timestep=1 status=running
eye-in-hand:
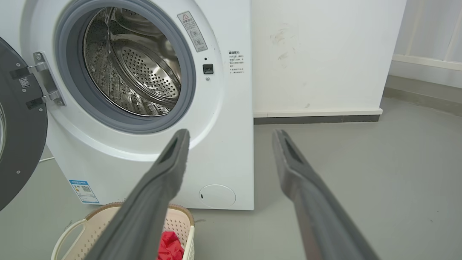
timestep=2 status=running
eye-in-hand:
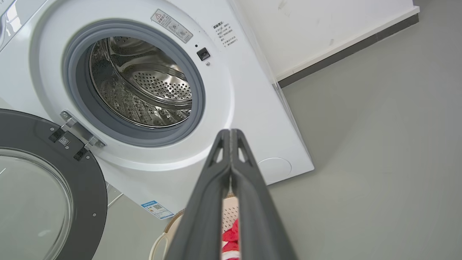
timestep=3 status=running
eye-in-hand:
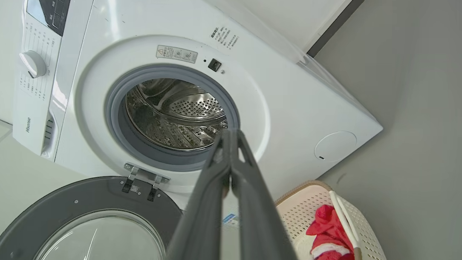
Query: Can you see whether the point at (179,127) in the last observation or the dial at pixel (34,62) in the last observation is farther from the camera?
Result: the point at (179,127) in the last observation
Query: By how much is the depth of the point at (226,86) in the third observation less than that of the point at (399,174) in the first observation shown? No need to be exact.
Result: 33 cm
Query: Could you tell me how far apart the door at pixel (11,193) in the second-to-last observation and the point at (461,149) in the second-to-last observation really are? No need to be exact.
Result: ~105 cm
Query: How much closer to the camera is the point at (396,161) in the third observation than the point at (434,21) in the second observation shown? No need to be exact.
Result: 35 cm
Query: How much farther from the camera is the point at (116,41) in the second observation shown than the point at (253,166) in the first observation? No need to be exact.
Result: 21 cm
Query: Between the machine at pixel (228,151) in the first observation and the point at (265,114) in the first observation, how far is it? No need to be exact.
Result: ~63 cm
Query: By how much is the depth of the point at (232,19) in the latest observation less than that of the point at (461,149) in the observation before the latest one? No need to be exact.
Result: 13 cm
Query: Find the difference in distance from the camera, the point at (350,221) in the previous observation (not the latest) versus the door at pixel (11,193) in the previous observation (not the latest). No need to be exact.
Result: ~11 cm
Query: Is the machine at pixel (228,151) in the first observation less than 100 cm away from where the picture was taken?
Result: yes
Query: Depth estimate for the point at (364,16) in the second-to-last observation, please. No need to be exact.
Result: ~91 cm
